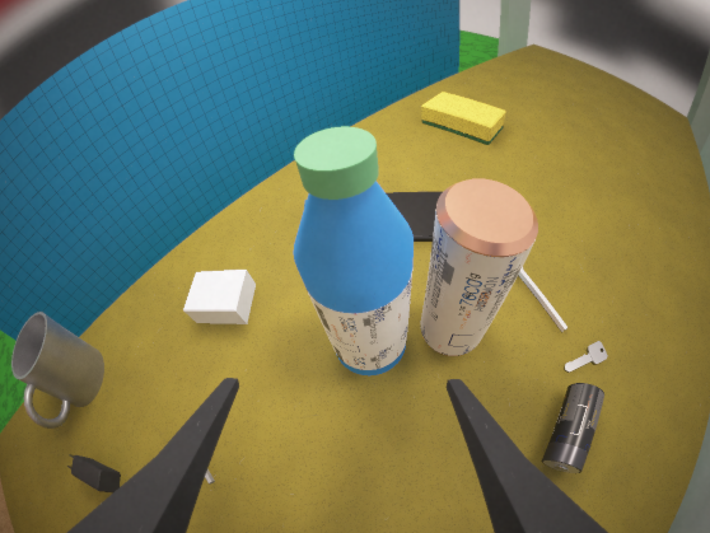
> Report the depth value at the plug at (94,473). I need it in inches.
6.2
> I want to know how far the bottle at (354,249) is from the camera. I need it in inches.
4.8
> Find the depth of the battery at (574,428). I need it in inches.
6.2
> Check: pixel (87,417) nearer than 20 in to camera?
yep
> How far does the camera sit from the mug at (56,366) in inches?
7.3
> Compared to the can at (473,261), how much farther from the lens is pixel (295,173) in inches?
10.3
> please estimate depth for pixel (591,75)
I need it in inches.
24.2
